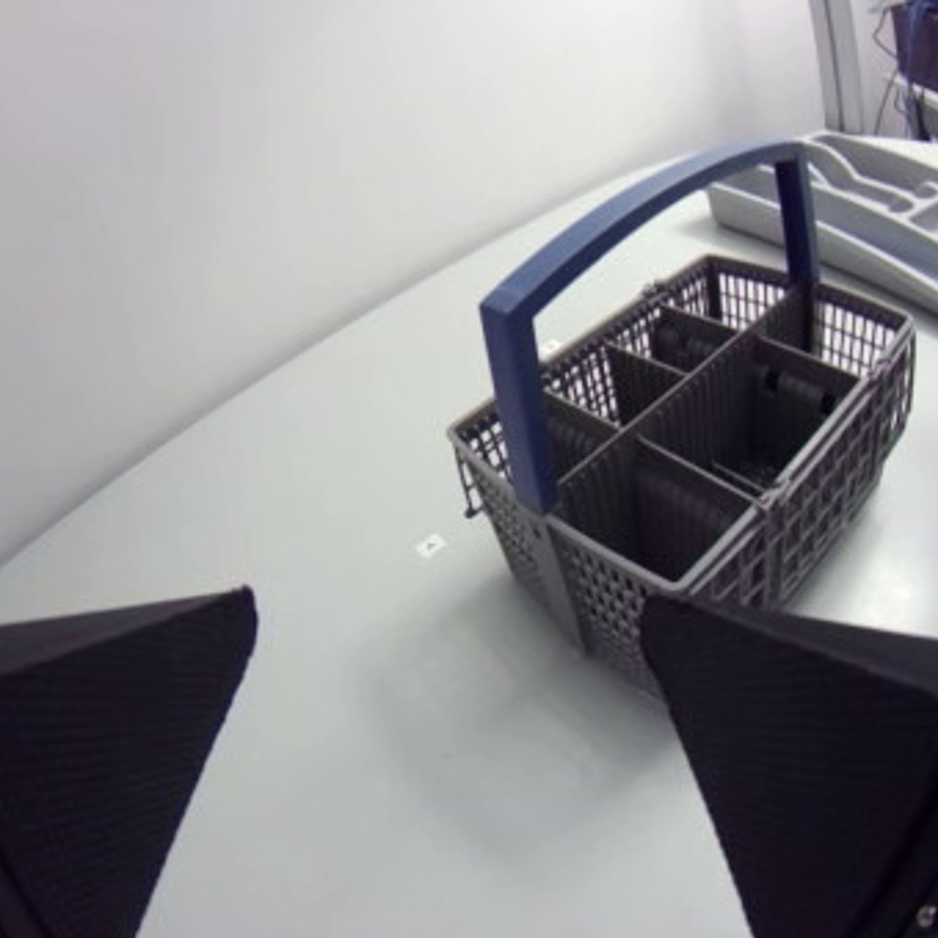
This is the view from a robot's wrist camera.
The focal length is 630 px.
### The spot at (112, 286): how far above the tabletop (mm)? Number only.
182

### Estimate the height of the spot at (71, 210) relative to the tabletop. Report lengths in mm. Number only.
276

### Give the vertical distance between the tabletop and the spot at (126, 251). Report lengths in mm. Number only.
205

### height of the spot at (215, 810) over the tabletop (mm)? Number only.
0

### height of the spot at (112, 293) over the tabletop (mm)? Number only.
175

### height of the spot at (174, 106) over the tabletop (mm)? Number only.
319

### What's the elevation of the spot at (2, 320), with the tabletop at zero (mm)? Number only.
221

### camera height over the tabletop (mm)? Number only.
299

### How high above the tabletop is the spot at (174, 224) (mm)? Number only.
204

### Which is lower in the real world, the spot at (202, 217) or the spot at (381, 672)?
spot at (381, 672)

